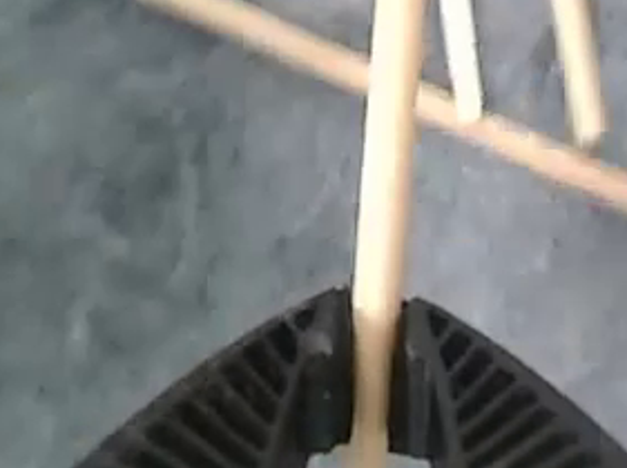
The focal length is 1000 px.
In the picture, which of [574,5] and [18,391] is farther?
[18,391]

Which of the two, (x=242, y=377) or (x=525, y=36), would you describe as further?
(x=525, y=36)

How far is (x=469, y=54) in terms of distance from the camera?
0.597 ft

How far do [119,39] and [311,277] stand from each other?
0.057 m

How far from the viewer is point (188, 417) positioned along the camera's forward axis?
0.109m

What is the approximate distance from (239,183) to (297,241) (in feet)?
0.051

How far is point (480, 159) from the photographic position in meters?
0.187

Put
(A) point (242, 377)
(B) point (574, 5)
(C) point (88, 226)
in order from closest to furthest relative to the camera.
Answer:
(A) point (242, 377) < (B) point (574, 5) < (C) point (88, 226)

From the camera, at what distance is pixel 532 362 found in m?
0.195

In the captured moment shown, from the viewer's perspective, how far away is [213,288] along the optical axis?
19.9 cm

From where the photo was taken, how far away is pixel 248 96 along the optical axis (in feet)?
0.619

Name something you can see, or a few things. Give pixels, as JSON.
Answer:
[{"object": "single wooden chopstick", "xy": [389, 125]}]

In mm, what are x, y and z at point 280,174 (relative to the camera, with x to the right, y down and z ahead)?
(-6, -11, 192)

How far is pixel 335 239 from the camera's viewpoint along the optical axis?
194 millimetres

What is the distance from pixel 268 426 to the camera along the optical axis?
0.109 meters

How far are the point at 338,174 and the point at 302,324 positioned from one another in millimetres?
68

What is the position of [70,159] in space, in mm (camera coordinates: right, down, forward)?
(-45, -14, 195)
